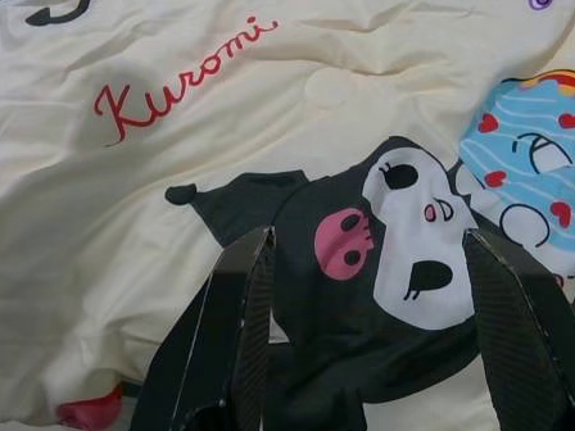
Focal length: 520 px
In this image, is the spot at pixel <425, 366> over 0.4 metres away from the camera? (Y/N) N.
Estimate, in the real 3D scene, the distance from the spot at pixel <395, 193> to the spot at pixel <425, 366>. 9.4 centimetres.
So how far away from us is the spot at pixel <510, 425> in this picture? 8.6 centimetres.
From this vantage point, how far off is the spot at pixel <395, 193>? 29.4 centimetres.
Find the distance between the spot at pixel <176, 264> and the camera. 29.4 centimetres.
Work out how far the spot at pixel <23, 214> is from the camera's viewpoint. 32.6 centimetres.
